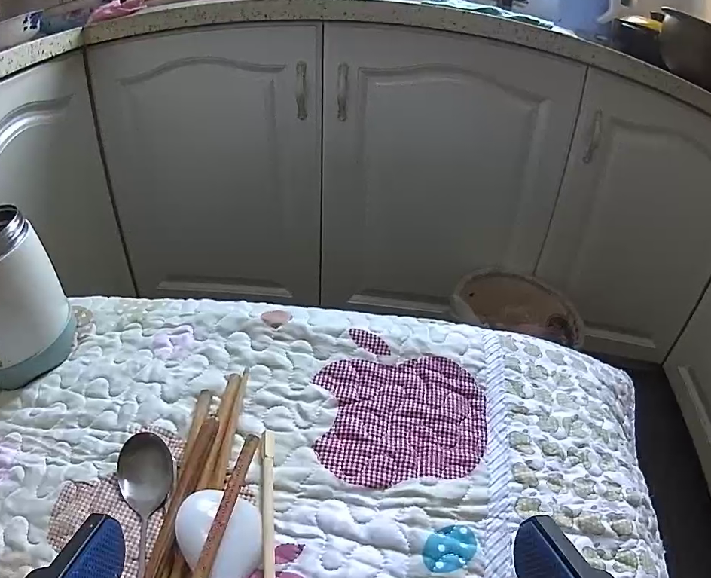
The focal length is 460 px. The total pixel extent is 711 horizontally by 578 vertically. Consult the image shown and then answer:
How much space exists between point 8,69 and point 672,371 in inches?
59.64

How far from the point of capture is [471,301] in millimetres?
907

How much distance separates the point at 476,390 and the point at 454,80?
1.993ft

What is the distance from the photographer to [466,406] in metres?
0.320

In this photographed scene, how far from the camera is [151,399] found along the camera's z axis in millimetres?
298

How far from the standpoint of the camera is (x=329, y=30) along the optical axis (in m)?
0.702

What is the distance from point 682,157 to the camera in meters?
0.745

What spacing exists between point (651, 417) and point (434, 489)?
0.937m

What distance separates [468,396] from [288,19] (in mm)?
675

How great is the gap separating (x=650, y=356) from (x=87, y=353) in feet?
4.013

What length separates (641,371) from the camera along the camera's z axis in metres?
1.032

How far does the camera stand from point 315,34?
707mm

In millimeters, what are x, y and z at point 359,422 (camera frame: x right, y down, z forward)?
(3, 88, 300)

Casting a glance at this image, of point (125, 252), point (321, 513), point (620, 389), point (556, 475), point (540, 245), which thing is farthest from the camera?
point (125, 252)

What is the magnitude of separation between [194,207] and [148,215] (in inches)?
4.52

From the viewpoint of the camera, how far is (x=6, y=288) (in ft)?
0.888

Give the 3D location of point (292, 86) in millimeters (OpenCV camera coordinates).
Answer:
(-101, -366, 769)

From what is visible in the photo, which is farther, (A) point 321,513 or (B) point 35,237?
(B) point 35,237

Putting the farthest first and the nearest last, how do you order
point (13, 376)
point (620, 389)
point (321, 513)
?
point (620, 389)
point (13, 376)
point (321, 513)

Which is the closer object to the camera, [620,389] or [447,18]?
[620,389]

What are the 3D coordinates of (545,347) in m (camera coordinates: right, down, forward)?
(0.167, 0.045, 0.382)

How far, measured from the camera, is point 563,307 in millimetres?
892

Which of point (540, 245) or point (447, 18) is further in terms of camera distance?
point (540, 245)
